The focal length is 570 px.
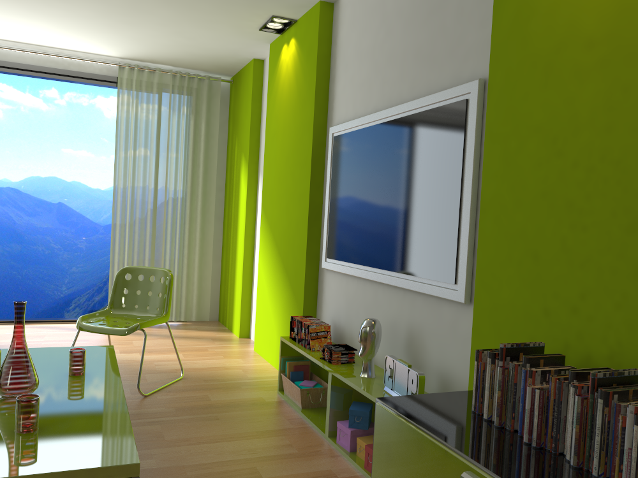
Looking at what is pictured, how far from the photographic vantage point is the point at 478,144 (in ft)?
7.71

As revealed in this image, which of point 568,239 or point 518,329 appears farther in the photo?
point 518,329

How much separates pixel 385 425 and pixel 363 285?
5.04 feet

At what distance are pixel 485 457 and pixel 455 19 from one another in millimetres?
1927

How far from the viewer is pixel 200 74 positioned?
598 centimetres

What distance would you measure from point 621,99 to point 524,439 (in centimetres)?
100

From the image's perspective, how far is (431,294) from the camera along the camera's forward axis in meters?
2.59

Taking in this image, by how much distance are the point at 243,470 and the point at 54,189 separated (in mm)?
10019

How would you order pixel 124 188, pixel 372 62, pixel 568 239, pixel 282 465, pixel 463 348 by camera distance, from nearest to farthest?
1. pixel 568 239
2. pixel 463 348
3. pixel 282 465
4. pixel 372 62
5. pixel 124 188

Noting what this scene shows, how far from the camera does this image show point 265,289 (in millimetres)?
4675

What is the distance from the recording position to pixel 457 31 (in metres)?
2.55

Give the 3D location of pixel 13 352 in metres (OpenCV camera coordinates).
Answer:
(-1.26, 0.47, 2.33)

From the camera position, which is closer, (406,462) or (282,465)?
(406,462)

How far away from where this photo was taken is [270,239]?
459 centimetres

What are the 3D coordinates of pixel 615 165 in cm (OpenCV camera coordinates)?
(86, -21, 164)

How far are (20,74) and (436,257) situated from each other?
186 inches

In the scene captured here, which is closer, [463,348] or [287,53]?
[463,348]

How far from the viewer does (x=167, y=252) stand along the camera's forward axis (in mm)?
5820

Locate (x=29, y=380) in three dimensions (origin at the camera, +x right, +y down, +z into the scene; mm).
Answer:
(-1199, 588, 2339)

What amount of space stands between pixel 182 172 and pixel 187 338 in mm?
1712

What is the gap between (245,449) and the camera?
281 cm

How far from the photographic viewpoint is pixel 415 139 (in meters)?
2.77

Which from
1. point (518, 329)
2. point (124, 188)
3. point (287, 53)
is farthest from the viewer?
point (124, 188)
